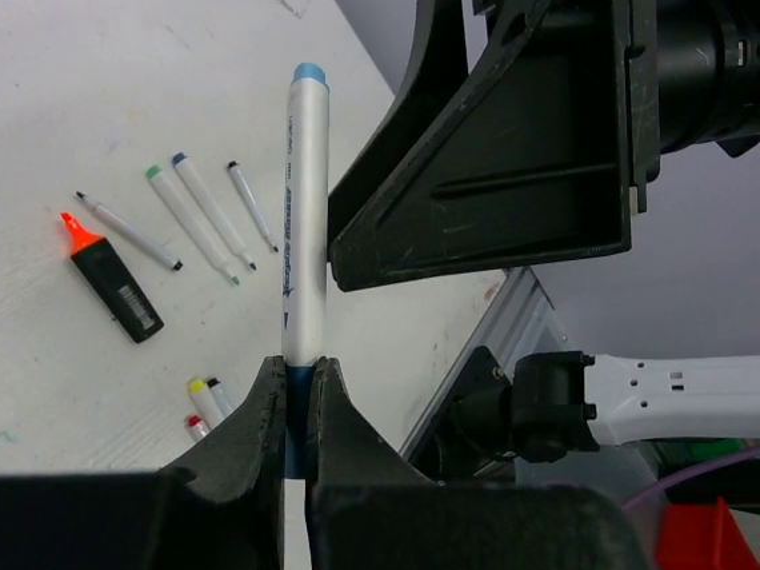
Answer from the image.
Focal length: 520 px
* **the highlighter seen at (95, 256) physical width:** 2.5 centimetres.
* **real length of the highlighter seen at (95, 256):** 10.0 centimetres.
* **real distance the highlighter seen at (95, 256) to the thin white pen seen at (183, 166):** 11.6 centimetres.
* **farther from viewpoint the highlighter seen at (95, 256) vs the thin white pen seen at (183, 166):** The thin white pen.
